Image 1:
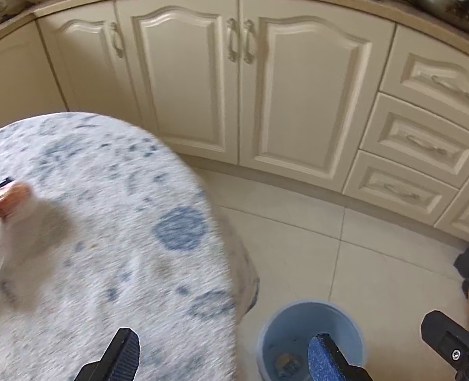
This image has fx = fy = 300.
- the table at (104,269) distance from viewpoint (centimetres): 19.7
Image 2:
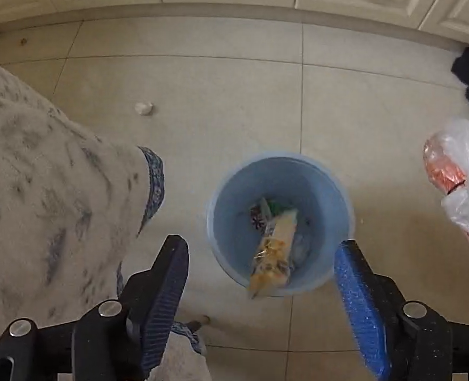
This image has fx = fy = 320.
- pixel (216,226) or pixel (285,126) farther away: pixel (285,126)
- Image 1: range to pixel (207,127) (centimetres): 108.2
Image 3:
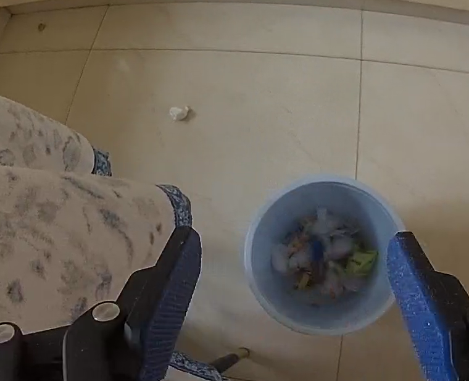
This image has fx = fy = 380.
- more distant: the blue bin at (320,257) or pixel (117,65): pixel (117,65)
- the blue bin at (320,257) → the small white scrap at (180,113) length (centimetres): 47.1
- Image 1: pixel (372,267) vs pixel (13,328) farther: pixel (372,267)
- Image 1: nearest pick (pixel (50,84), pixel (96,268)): pixel (96,268)
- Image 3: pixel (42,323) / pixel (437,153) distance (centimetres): 85.2
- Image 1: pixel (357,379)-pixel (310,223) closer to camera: pixel (357,379)
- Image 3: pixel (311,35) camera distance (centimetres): 91.5
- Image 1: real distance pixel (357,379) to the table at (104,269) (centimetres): 18.1
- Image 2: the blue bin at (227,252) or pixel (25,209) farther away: blue bin at (227,252)
